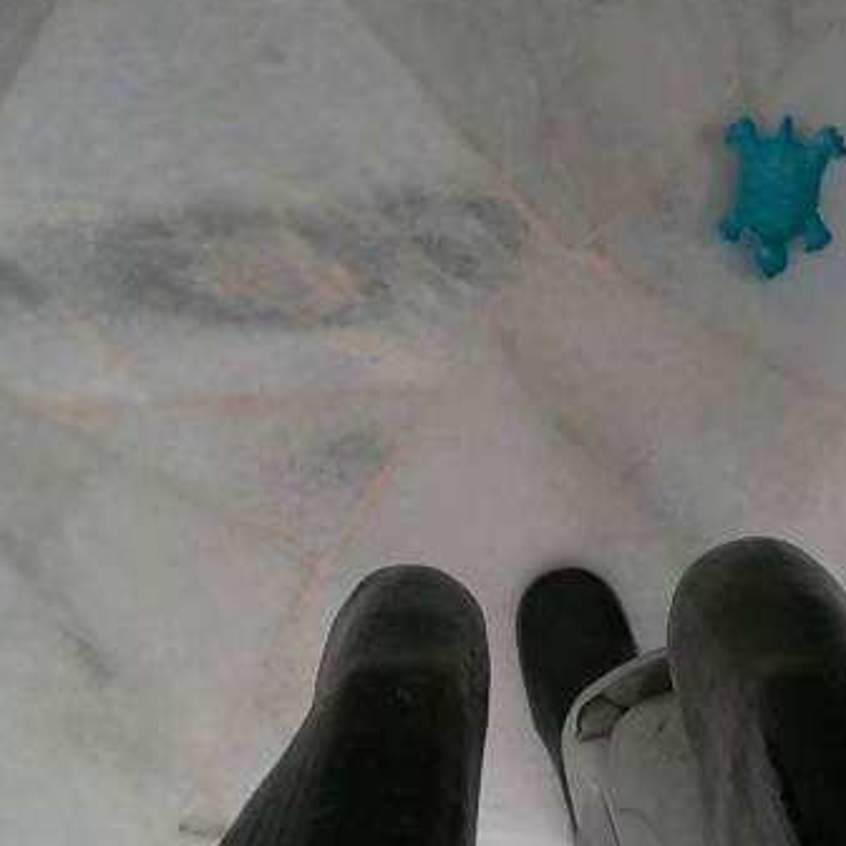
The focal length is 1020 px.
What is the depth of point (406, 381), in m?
0.61
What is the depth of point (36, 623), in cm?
62.8
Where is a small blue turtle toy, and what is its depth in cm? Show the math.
Location: (779, 187)
Opposite edges: (778, 273), (786, 120)
Span in the image = √((786 - 778)² + (273 - 120)²) = 153 px
True span ≈ 8.6 cm
Depth = focal length × true span / span in the image = 1020 × 8.6 / 153 = 57.3 cm
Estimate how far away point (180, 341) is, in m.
0.61
